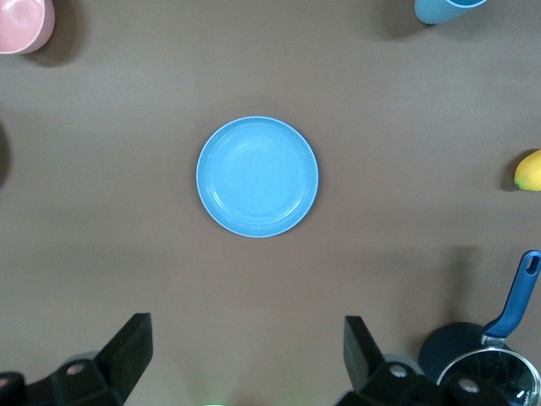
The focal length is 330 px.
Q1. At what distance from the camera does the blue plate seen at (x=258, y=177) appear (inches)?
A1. Approximately 21.7 in.

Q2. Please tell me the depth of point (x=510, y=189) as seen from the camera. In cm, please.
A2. About 54.5 cm.

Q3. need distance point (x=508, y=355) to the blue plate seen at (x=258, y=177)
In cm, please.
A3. roughly 49.3 cm

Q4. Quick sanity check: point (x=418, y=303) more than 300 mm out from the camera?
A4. yes

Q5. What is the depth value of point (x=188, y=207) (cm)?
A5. Roughly 57.0 cm from the viewpoint.

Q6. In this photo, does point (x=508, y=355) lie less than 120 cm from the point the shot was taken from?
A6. yes

